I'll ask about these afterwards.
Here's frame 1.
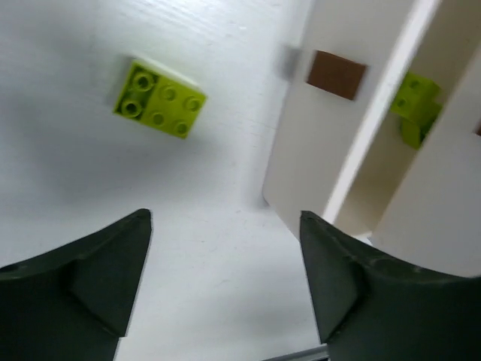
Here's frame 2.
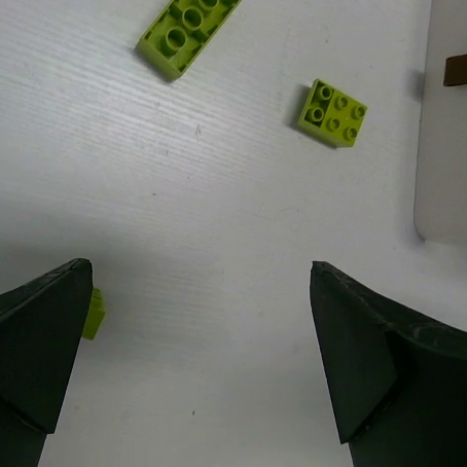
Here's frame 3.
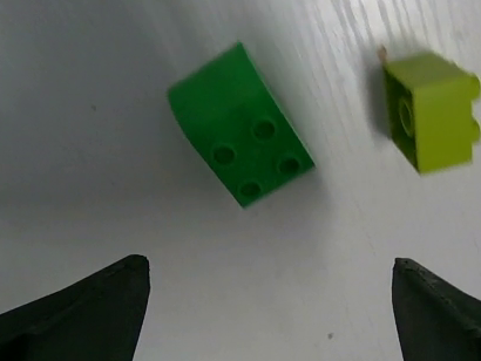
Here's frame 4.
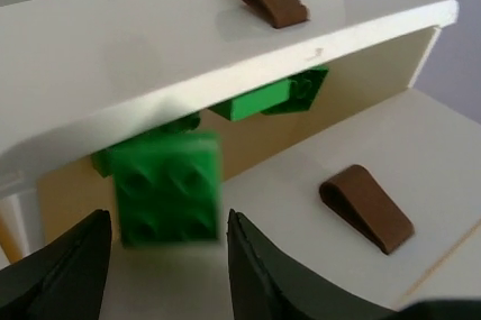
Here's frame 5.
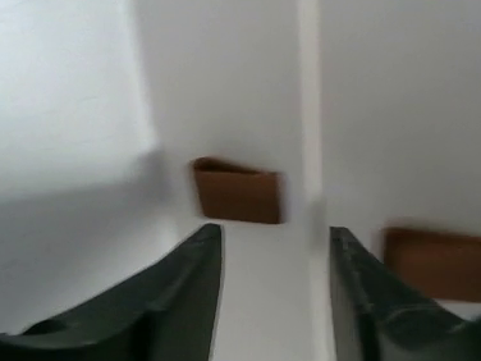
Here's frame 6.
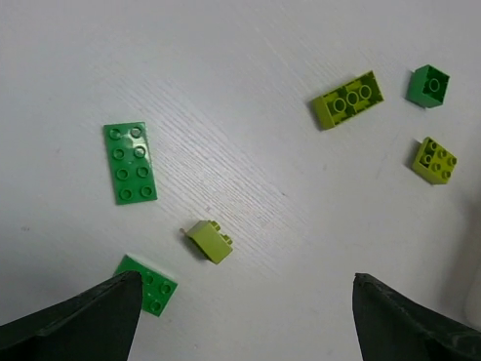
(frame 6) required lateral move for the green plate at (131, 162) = left
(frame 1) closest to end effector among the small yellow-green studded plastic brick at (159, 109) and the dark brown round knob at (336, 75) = small yellow-green studded plastic brick
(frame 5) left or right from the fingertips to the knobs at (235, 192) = left
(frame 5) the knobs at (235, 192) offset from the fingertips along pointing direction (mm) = 28
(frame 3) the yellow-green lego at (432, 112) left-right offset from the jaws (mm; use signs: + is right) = 52
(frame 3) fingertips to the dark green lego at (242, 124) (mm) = 48
